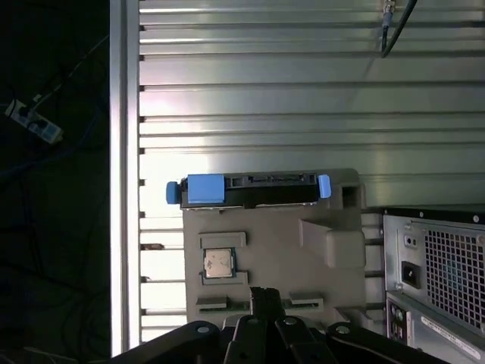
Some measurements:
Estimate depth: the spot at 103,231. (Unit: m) Roughly 1.157 metres from the viewpoint.
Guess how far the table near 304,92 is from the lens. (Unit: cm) 38.0 centimetres.
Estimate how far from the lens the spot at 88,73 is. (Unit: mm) It's roughly 1192 millimetres from the lens.
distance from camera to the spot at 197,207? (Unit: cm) That's 22.2 centimetres.
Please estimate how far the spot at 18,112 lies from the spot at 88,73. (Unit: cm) approx 30.7 centimetres
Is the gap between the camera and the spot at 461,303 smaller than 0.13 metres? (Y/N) N
